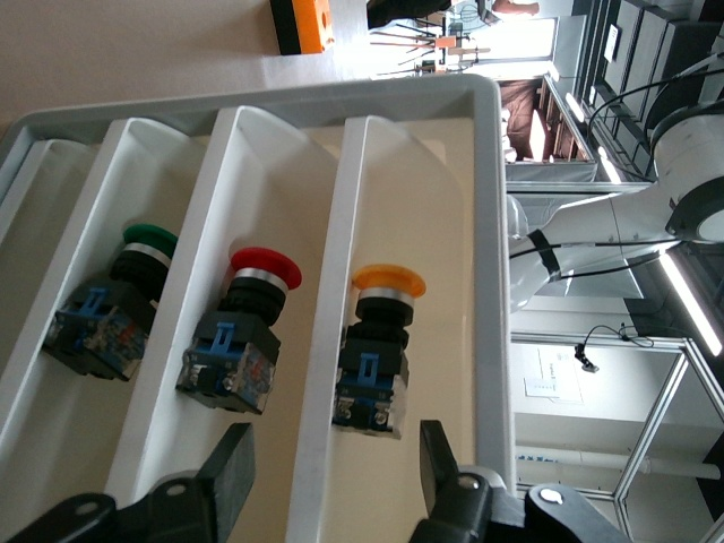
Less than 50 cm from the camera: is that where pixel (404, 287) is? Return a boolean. true
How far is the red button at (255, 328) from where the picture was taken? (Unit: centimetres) The depth is 19.8 cm.
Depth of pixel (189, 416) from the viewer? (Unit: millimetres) About 189 mm.
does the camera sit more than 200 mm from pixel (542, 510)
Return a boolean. false
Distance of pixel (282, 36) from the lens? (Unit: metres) The camera is 0.623 m from pixel (282, 36).
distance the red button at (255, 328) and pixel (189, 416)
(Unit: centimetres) Looks like 4.7 cm.
